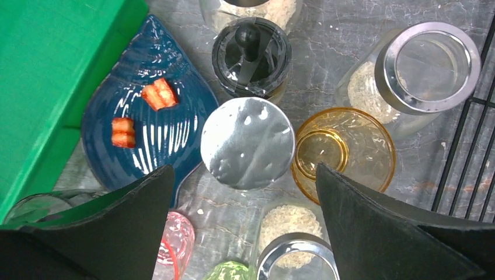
- open gripper how much for the silver-lidded jar at (247, 142)?
- About 0.056 m.
- need distance the silver-lidded jar at (247, 142) to the black-lidded jar at (250, 56)
- About 0.068 m.
- Tell me which of the black-lidded jar at (250, 56) and the silver-lidded jar at (247, 142) sits nearer to the lens.
- The silver-lidded jar.
